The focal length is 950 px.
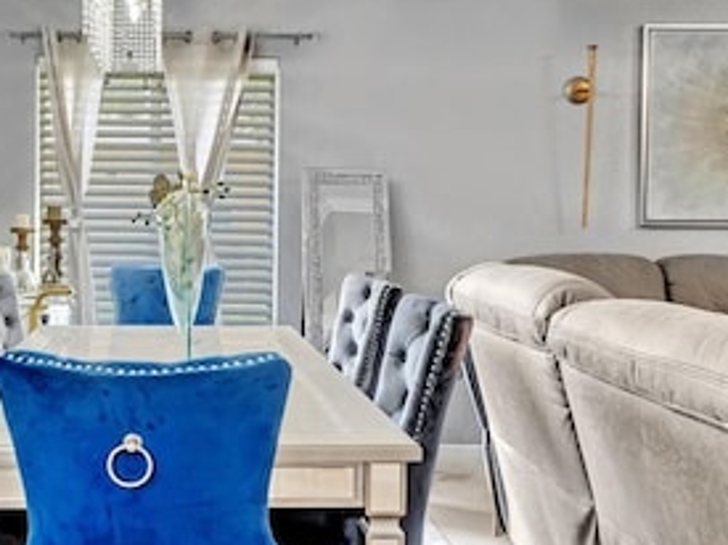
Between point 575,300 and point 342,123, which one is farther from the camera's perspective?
point 342,123

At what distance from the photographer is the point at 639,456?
2147 mm

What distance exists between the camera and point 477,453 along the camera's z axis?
488cm

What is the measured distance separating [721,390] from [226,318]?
3.33 metres

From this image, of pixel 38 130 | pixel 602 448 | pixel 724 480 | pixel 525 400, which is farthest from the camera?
pixel 38 130

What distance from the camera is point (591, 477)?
252cm

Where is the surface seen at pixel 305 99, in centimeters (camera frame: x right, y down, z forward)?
(-31, -87, 477)

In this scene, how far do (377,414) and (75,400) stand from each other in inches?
32.4

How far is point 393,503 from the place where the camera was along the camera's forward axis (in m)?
1.81

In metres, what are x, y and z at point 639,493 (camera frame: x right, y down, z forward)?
(0.58, 0.48, 2.22)

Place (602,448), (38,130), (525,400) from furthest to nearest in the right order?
(38,130), (525,400), (602,448)

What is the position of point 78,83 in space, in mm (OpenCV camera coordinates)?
(-1431, -951, 4552)

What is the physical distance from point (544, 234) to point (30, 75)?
271 centimetres

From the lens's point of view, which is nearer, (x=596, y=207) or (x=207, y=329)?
(x=207, y=329)

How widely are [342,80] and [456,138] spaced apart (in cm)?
64

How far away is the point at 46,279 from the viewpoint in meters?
4.41

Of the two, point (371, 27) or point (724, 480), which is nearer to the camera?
point (724, 480)

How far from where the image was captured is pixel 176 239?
2334mm

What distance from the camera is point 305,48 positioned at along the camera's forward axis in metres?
4.76

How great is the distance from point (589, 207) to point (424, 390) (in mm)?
3076

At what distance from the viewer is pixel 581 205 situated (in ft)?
16.4

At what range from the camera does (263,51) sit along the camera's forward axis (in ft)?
15.4

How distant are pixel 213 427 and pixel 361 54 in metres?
3.70
